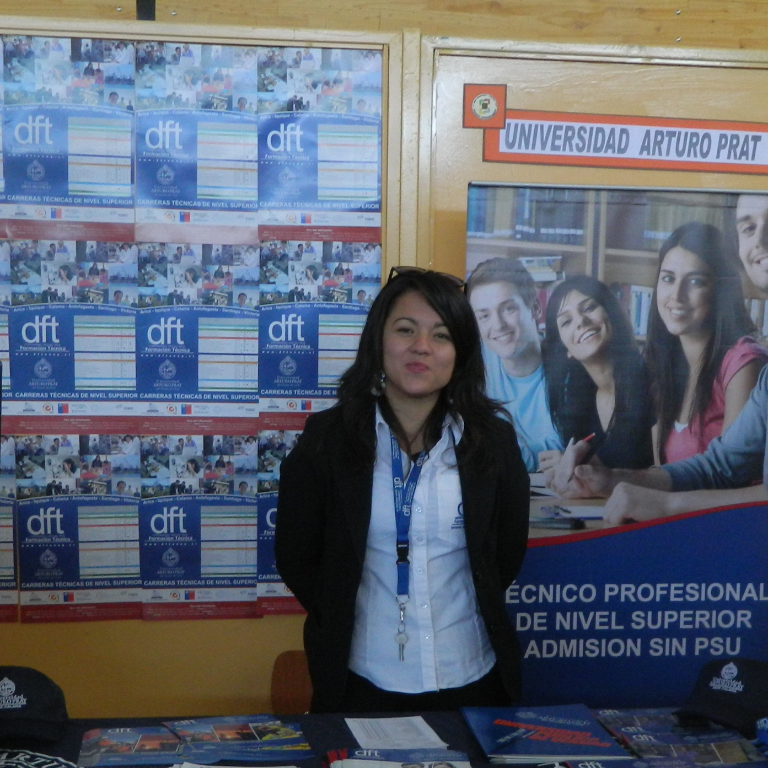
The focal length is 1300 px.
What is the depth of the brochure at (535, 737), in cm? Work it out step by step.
Endpoints: (462, 709), (629, 757)
True size ≈ 29.3 cm
Size in the image = √((629 - 462)² + (757 - 709)²) = 174 px
Depth = focal length · true size / size in the image = 1300 · 29.3 / 174 = 218.9 cm
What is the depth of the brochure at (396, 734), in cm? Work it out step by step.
Endpoints: (345, 720), (447, 747)
True size ≈ 18.9 cm
Size in the image = √((447 - 345)² + (747 - 720)²) = 106 px
Depth = focal length · true size / size in the image = 1300 · 18.9 / 106 = 231.8 cm
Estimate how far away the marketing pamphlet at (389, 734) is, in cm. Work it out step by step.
Endpoints: (345, 720), (447, 747)
True size ≈ 18.9 cm
Size in the image = √((447 - 345)² + (747 - 720)²) = 106 px
Depth = focal length · true size / size in the image = 1300 · 18.9 / 106 = 231.8 cm
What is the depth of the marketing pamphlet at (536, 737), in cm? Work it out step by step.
Endpoints: (463, 709), (630, 757)
True size ≈ 29.2 cm
Size in the image = √((630 - 463)² + (757 - 709)²) = 174 px
Depth = focal length · true size / size in the image = 1300 · 29.2 / 174 = 218.2 cm
